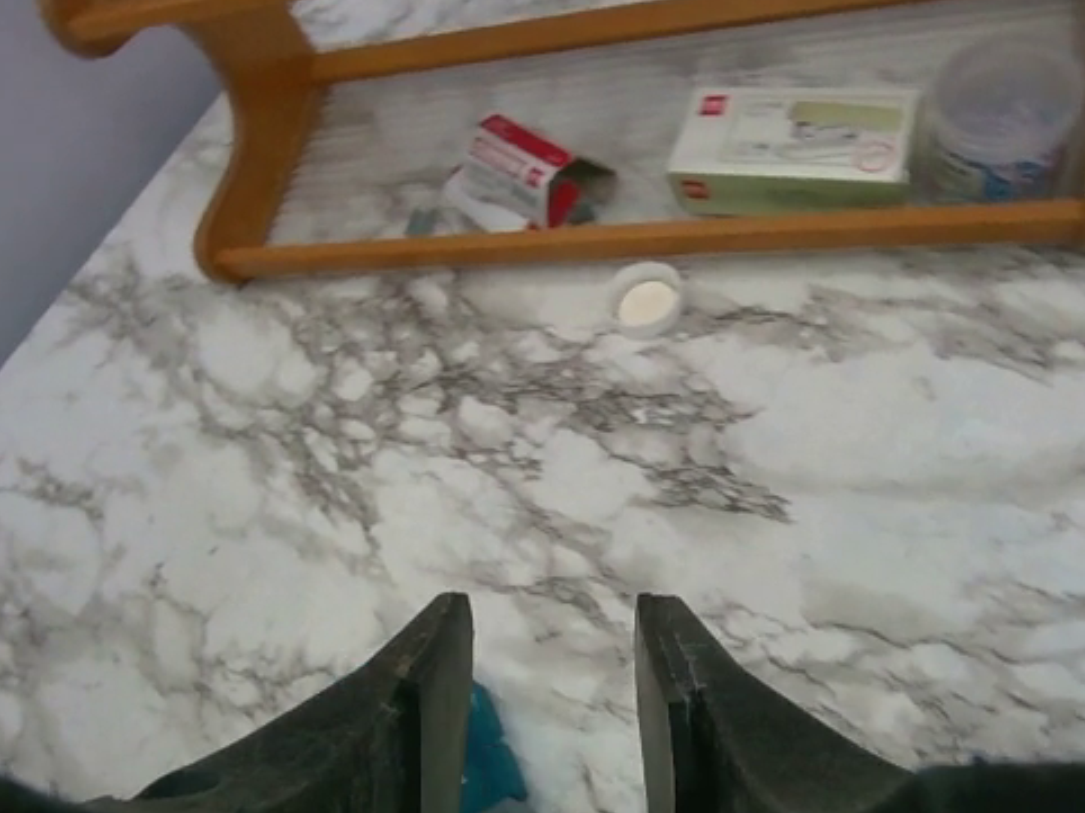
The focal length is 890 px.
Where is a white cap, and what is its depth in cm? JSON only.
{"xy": [647, 291], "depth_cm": 45.1}
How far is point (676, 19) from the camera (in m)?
0.51
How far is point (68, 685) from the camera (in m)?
0.47
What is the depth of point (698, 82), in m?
0.50
